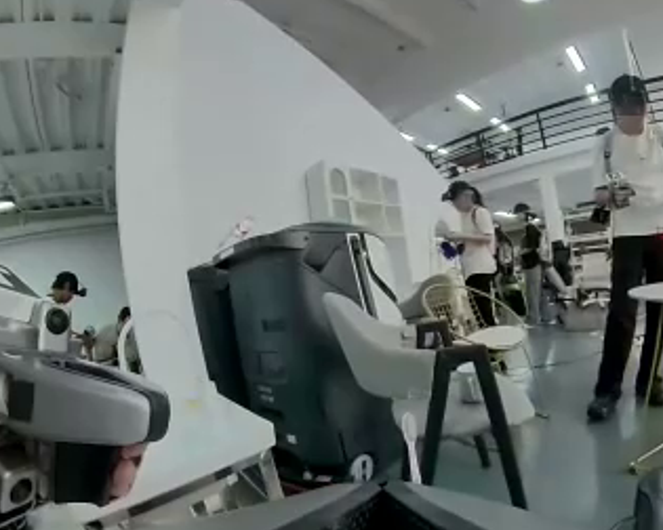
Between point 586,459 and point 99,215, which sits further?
point 99,215

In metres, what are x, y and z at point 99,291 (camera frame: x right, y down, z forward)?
(-2.772, 0.205, 3.507)

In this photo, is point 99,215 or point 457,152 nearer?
point 99,215

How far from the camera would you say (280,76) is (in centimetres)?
288.9

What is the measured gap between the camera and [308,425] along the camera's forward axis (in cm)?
107.5

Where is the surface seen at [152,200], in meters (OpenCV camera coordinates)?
(-0.747, -0.285, 1.306)

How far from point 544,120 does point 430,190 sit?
2.922 m

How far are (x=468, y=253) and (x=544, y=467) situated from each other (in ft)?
5.274

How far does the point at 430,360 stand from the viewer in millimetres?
616

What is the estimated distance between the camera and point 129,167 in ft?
4.153

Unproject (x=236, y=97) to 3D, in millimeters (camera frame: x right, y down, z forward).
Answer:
(-784, -1364, 2545)

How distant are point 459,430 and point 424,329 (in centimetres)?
46.3

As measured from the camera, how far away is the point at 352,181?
2.903m

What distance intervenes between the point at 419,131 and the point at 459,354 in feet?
24.792

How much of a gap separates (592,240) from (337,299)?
5.630 metres

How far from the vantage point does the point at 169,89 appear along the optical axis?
4.537ft

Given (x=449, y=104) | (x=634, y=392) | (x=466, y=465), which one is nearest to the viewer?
(x=466, y=465)

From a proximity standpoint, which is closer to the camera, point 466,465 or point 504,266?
point 466,465

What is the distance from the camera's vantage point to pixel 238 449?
644mm

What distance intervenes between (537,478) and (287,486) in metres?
0.986

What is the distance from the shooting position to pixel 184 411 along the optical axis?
93.7 cm

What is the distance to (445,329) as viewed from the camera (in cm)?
104.4

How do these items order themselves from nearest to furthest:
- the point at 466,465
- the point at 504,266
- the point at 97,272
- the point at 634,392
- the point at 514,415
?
the point at 514,415, the point at 466,465, the point at 634,392, the point at 504,266, the point at 97,272
